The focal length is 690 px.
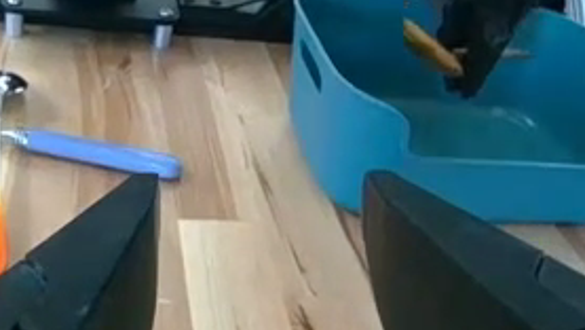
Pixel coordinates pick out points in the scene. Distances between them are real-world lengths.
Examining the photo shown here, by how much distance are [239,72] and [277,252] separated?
0.579 feet

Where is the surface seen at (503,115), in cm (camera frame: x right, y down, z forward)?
(14.7, -3.7, 50.5)

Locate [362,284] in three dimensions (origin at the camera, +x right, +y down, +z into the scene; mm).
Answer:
(32, 57, 348)

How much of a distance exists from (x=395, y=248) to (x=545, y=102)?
430 millimetres

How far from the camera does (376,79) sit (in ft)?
1.558

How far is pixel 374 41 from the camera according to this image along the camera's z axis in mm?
456

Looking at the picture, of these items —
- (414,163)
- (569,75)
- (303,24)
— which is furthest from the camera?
(569,75)

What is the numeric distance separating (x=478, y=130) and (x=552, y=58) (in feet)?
0.228

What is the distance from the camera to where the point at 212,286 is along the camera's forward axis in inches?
12.68

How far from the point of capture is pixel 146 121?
413 millimetres

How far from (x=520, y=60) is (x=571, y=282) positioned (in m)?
0.446

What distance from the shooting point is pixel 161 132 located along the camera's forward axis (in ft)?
1.340

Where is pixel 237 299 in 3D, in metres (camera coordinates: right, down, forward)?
(-0.026, 0.061, 0.320)

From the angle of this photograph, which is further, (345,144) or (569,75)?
(569,75)

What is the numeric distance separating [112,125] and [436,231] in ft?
1.115

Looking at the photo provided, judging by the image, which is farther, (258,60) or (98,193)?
(258,60)

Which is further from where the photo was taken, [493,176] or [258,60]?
[258,60]

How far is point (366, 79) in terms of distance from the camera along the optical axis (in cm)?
47.3

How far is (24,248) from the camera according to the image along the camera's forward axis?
311 mm

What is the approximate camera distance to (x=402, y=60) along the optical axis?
1.547 ft

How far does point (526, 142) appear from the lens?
0.484 m

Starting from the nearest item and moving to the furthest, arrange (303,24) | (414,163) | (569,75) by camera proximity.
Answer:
(414,163) < (303,24) < (569,75)

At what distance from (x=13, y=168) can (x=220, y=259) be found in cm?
12.2
